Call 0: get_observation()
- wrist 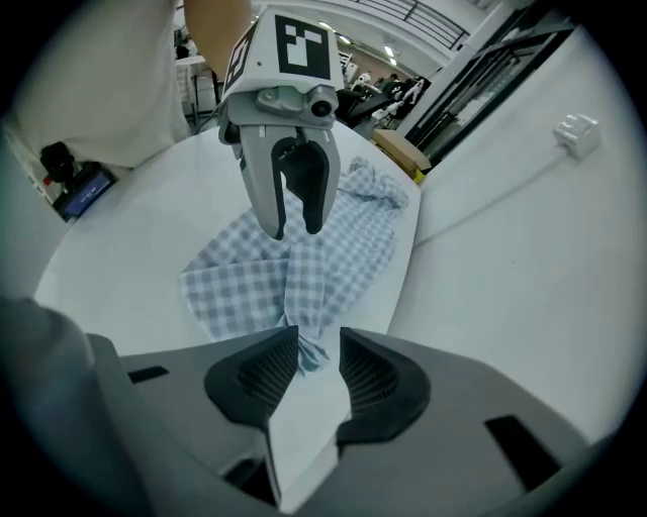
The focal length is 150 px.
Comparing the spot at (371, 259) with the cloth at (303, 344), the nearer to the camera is the cloth at (303, 344).
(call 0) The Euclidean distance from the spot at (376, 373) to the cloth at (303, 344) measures 10.4 cm.
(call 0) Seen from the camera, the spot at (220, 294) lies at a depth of 17.2 cm.
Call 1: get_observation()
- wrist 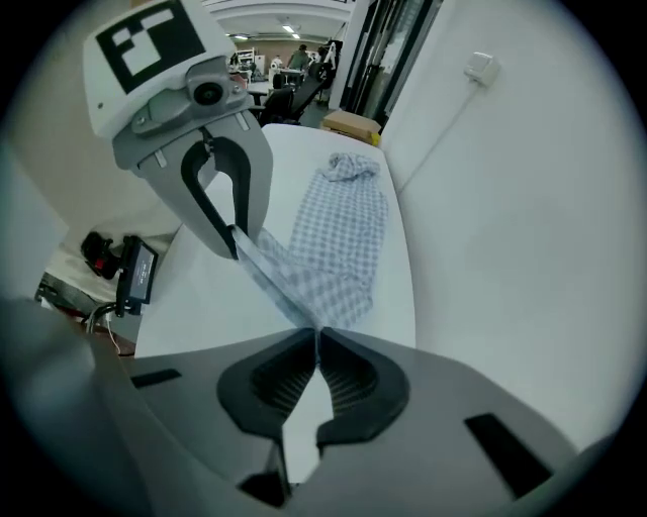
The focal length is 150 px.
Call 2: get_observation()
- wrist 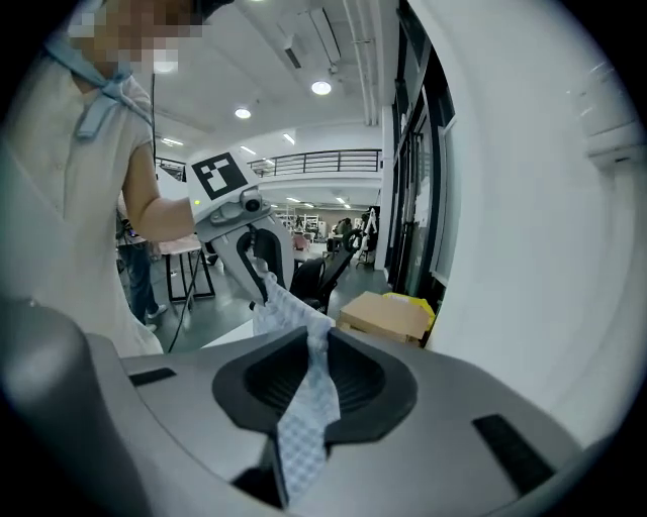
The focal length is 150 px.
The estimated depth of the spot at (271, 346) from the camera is 7.5 cm.
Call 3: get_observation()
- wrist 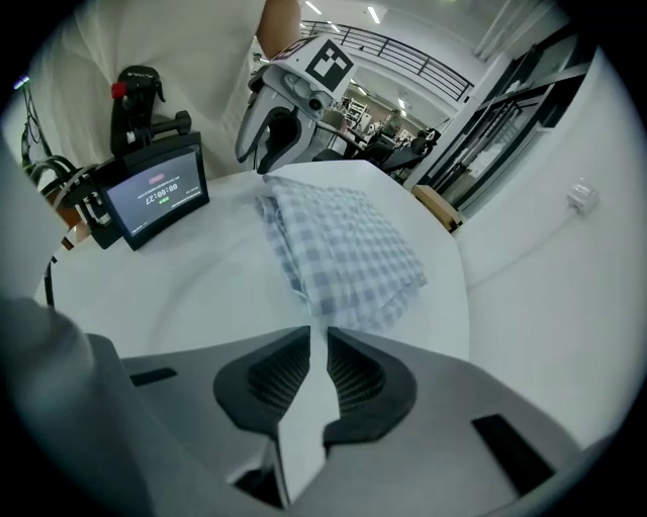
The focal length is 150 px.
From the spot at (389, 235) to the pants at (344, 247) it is 13.7 cm.
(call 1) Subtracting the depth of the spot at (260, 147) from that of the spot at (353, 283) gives 22.3 cm.
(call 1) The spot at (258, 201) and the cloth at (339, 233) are 27.0 cm apart.
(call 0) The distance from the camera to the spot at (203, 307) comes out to 15.9 cm.
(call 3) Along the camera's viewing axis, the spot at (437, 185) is 195.7 cm out.
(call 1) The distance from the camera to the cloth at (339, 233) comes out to 36.6 cm.
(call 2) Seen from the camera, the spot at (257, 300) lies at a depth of 16.2 cm.
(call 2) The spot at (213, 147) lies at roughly 474.3 cm from the camera.
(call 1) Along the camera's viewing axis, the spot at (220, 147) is 9.0 cm out.
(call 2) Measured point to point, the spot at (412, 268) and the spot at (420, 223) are 53.5 cm apart.
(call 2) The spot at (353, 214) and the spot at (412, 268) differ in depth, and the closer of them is the spot at (412, 268).
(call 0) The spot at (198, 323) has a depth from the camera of 15.3 cm.
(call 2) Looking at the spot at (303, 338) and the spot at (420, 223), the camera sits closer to the spot at (303, 338).
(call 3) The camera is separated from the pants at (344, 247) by 22.3 cm.
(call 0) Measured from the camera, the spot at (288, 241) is 23.7 cm away.
